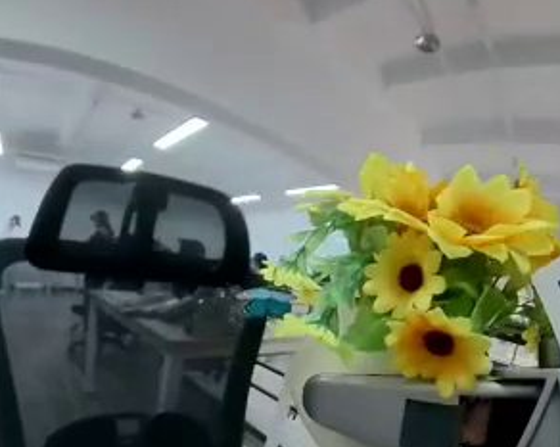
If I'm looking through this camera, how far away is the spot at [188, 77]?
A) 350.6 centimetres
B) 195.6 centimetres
B) 195.6 centimetres
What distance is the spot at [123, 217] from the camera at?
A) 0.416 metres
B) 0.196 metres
A) 0.416 metres
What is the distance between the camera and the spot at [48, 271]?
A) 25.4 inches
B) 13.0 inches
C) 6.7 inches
B) 13.0 inches
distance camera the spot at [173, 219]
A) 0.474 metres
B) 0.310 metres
A) 0.474 metres
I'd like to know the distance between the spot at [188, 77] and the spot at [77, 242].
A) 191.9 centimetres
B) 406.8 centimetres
A) 191.9 centimetres
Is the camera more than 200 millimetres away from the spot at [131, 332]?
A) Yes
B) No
A) Yes
